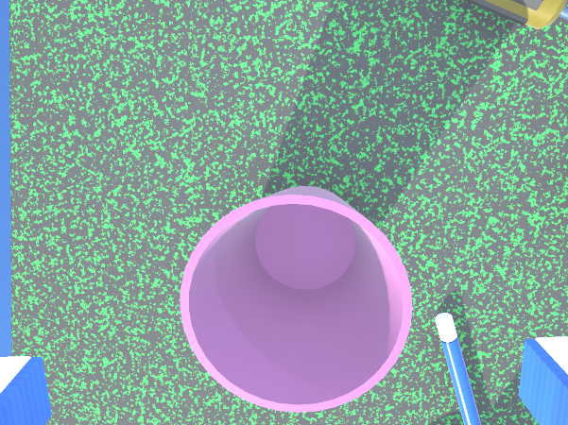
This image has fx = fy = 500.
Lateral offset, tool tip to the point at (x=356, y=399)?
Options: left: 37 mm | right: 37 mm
right: 37 mm
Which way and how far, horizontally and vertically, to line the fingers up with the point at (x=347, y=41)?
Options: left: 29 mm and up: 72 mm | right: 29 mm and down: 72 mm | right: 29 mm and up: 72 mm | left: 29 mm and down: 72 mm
right: 29 mm and up: 72 mm
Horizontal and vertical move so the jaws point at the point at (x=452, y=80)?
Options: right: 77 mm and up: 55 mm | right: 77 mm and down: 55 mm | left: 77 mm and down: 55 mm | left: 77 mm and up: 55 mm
right: 77 mm and up: 55 mm
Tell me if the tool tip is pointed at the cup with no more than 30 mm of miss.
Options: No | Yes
No
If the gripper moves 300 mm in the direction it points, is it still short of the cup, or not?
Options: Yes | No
No
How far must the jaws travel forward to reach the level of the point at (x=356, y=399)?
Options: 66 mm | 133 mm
133 mm
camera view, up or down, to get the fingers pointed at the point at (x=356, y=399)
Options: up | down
down
